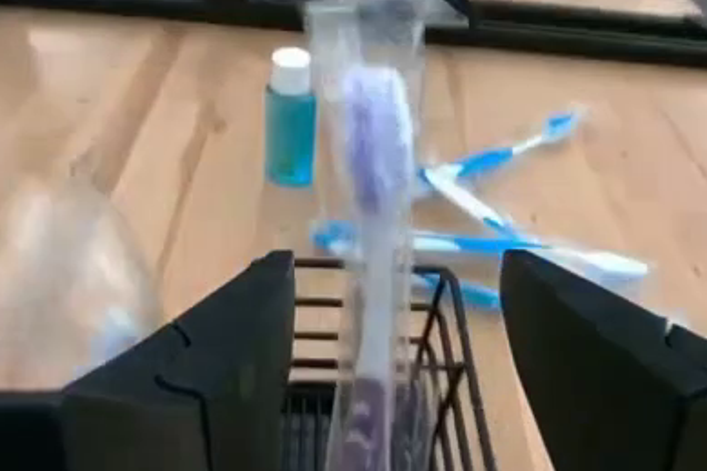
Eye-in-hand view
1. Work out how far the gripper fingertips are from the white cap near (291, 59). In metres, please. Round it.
0.24 metres.
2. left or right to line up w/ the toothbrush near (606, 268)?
Right.
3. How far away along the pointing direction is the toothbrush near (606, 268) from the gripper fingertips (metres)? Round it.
0.19 metres.
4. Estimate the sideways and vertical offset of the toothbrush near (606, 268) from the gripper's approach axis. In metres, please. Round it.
Right 0.14 metres and down 0.11 metres.
